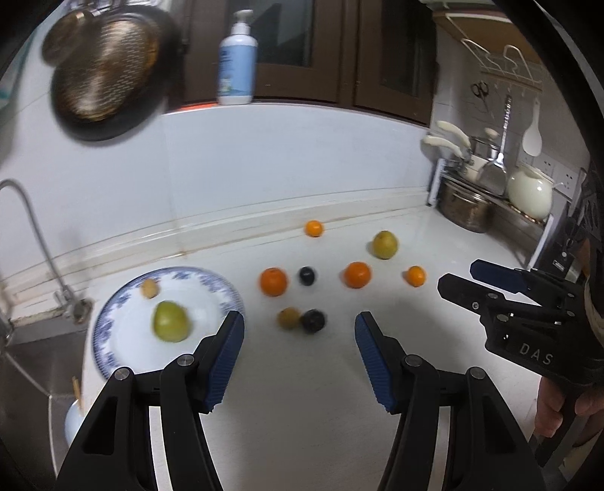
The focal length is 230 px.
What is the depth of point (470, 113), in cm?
51.9
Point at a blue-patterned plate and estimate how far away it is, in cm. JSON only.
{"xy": [124, 340], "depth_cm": 22.1}
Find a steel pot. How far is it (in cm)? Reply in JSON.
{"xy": [462, 205], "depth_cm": 53.0}
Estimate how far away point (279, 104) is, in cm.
33.7
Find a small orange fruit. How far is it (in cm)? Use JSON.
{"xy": [357, 273], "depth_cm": 32.3}
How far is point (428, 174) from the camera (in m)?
0.618
